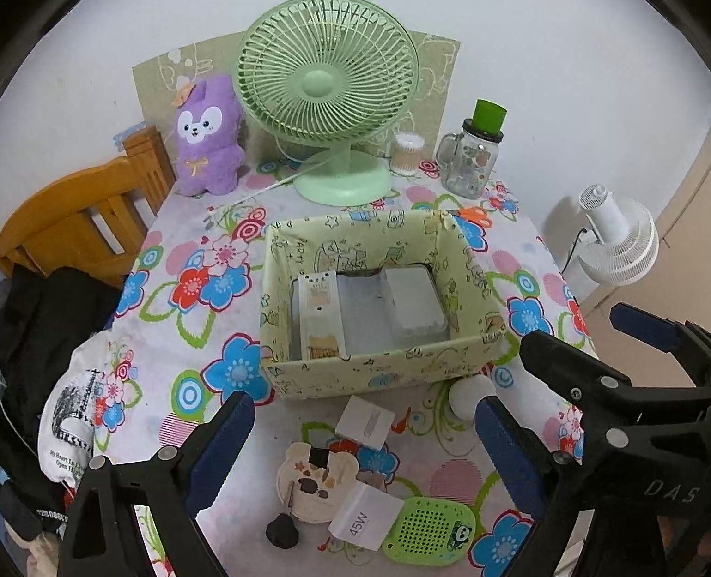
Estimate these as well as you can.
Q1. For this image, determine the depth of the long white case at (319, 316).
(A) 134 millimetres (B) 287 millimetres
A1. B

Q2. The green desk fan at (328, 85) nearer to the lens than the pale green patterned box at (374, 374)?
(A) No (B) Yes
A2. A

Q3. Can you tell how far the white rounded case at (466, 394) is from the camera?
(A) 256 millimetres (B) 483 millimetres (C) 913 millimetres (D) 135 millimetres
A3. A

Q4. Please report the distance between the lens and the white square box at (366, 422).
(A) 119 millimetres (B) 233 millimetres (C) 455 millimetres (D) 61 millimetres
A4. B

Q5. Tell me how far into the scene the point at (340, 344) sits, measured from the camera.
(A) 269 millimetres (B) 533 millimetres
A5. A

Q6. Okay, how far behind the point at (507, 470) does the point at (325, 353) sit?
(A) 194 millimetres (B) 73 millimetres (C) 119 millimetres
A6. A

Q7. What's the camera depth reading for the point at (359, 551)?
(A) 296 millimetres (B) 176 millimetres
A7. B

